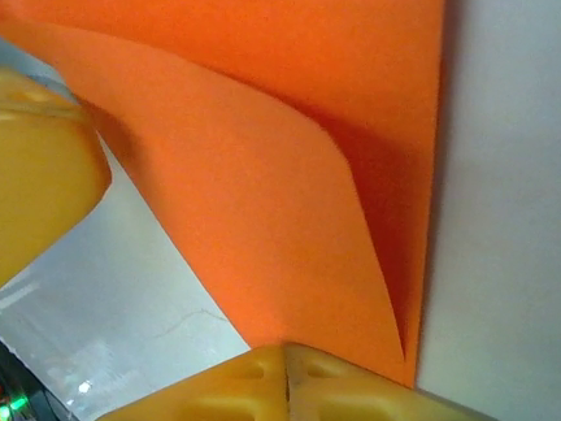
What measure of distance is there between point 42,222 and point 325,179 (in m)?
0.047

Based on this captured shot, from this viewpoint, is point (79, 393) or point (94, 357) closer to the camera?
point (94, 357)

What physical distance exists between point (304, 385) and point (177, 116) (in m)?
0.046

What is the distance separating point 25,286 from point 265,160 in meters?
0.195

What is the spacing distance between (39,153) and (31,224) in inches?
0.44

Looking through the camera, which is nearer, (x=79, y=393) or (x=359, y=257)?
(x=359, y=257)

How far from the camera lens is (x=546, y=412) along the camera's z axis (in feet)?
0.201

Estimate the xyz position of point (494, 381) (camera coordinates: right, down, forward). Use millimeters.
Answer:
(27, 21, 65)

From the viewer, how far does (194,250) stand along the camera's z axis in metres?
0.101

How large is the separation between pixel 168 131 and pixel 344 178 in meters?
0.035

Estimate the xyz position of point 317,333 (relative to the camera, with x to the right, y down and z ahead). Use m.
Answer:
(0.006, 0.020, 0.086)

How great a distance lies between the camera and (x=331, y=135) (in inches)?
2.51

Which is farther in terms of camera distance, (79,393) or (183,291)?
(79,393)

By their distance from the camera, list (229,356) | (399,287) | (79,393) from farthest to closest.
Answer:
(79,393) → (229,356) → (399,287)

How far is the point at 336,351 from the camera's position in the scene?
85mm

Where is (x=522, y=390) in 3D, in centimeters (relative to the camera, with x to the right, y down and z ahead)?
(2.9, 2.2, 6.2)

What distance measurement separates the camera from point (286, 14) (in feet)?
0.195

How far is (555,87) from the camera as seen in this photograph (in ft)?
0.145

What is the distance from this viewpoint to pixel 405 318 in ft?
0.230

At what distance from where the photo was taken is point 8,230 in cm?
7.9

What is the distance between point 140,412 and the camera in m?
0.069

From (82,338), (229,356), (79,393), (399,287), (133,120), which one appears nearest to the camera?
(399,287)

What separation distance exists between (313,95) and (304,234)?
0.073ft
